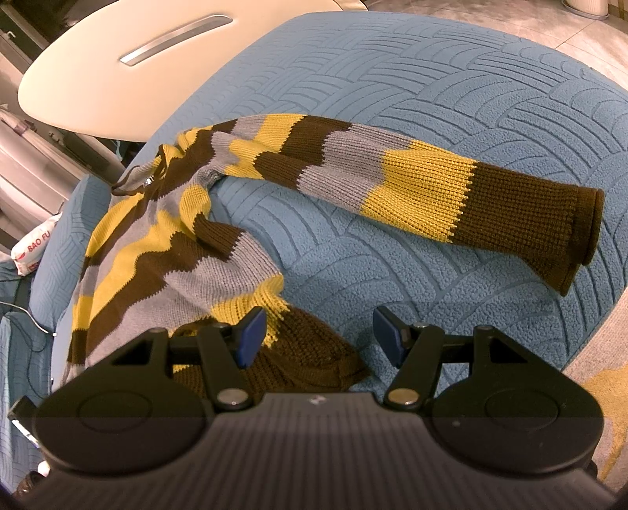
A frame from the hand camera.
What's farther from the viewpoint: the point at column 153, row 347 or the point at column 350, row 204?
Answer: the point at column 350, row 204
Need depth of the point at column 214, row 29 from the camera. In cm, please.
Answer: 70.2 cm
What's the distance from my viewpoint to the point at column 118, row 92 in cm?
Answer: 69.2 cm
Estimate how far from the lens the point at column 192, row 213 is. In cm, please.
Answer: 34.7 cm
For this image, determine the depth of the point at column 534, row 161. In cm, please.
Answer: 18.6 cm
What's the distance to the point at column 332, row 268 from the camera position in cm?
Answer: 24.1 cm
